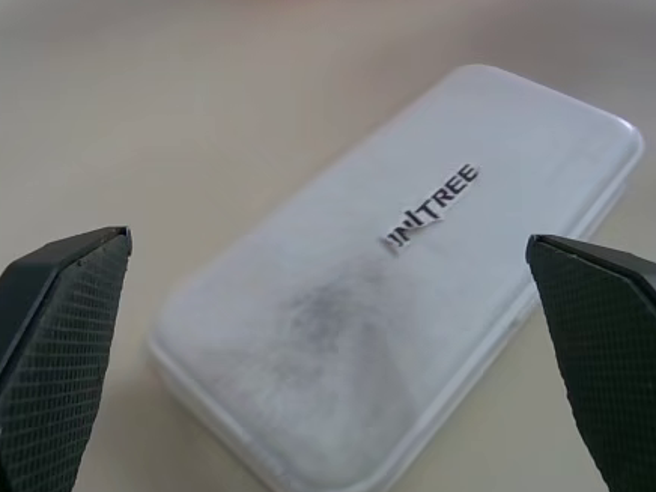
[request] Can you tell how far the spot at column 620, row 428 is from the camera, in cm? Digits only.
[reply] 7.8
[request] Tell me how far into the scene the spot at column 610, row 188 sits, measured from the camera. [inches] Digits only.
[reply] 7.5
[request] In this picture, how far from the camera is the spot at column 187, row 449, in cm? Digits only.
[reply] 15.5
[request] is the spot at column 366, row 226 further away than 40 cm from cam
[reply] No.
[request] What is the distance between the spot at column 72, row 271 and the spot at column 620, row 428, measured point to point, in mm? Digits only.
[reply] 73
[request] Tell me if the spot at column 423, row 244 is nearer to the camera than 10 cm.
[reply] No.
